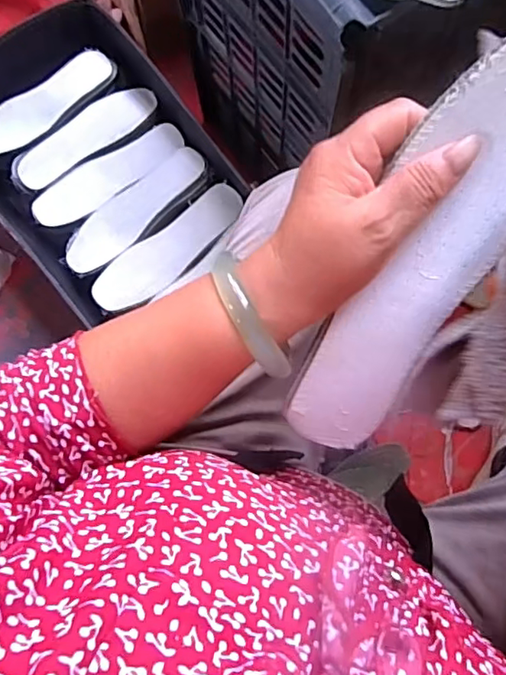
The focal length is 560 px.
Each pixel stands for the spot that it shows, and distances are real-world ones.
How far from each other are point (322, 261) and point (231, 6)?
0.46m

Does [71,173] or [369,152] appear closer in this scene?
[369,152]

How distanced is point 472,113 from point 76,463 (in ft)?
0.86

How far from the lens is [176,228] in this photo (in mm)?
770

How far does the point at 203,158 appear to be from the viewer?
792 millimetres

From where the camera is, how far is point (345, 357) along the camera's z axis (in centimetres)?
30.6

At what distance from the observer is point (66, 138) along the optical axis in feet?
2.68

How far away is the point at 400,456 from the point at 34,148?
0.70m

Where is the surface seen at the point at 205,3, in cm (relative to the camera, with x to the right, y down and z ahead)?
(-5.3, -37.9, 63.9)

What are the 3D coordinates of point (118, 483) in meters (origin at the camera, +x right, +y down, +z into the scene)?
(-0.068, 0.074, 0.277)

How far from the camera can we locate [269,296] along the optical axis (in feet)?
0.90

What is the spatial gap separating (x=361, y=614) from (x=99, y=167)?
71.2 centimetres

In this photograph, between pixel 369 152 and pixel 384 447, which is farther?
pixel 384 447

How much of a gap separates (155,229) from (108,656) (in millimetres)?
643

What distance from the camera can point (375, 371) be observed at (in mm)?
307

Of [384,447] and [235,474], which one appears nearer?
[235,474]

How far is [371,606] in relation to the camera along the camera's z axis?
0.839 ft

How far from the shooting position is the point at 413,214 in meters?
0.26

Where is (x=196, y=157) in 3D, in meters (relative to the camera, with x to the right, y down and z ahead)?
(-0.081, -0.255, 0.792)

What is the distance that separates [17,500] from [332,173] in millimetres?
214

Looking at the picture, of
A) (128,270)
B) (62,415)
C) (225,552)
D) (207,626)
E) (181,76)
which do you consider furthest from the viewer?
(181,76)

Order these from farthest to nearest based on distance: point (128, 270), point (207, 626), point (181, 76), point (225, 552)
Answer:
point (181, 76) > point (128, 270) > point (225, 552) > point (207, 626)

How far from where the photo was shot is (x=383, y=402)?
1.036 feet
